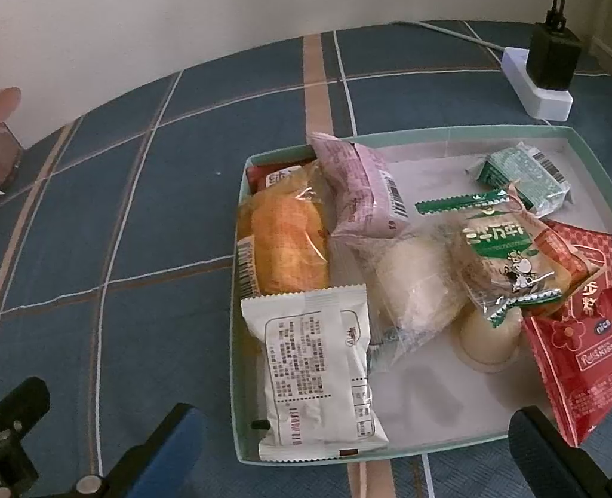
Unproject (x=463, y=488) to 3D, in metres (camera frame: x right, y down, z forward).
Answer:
(0.086, 0.132, 0.158)

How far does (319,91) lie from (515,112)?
0.213 meters

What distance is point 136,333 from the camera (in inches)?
10.43

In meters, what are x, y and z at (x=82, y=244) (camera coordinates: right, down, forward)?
(-0.242, -0.012, 0.343)

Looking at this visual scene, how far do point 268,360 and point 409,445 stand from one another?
95 mm

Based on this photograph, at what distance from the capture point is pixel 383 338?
0.611ft

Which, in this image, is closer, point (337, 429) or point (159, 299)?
point (337, 429)

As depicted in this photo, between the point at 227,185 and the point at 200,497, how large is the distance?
0.839 feet

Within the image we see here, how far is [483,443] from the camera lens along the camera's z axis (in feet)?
0.554

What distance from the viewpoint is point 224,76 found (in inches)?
18.24

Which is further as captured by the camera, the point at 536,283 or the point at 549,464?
the point at 536,283

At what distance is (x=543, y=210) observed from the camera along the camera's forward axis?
22.6 centimetres

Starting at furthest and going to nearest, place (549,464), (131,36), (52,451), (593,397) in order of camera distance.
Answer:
(131,36), (52,451), (593,397), (549,464)

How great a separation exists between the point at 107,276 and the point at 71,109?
43.7 cm

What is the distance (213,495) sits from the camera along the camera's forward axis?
185mm

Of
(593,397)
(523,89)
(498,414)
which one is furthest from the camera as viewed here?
(523,89)

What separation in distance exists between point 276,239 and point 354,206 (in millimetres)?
56

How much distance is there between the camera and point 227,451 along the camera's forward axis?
7.88 inches

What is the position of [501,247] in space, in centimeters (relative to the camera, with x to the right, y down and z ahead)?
(10.0, -0.3, 16.9)

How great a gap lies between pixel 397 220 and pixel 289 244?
76 millimetres

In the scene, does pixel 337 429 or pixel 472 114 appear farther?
pixel 472 114

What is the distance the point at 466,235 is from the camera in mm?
171

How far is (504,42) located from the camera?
407 millimetres
